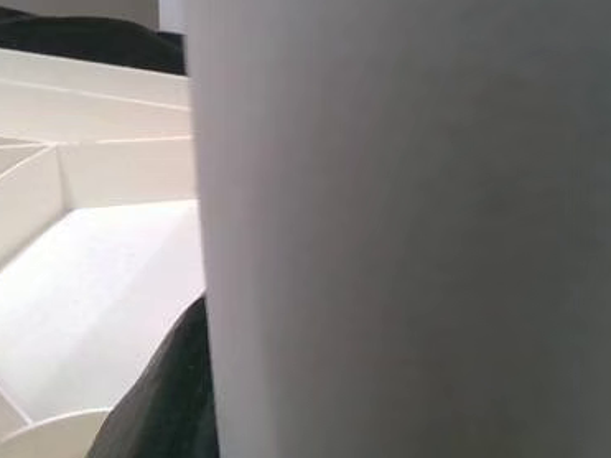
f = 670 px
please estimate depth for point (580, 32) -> 41 millimeters.
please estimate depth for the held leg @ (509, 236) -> 46 millimeters.
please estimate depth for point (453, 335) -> 50 millimeters.
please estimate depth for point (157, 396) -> 67 millimeters.
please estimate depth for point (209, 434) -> 63 millimeters.
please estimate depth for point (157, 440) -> 63 millimeters.
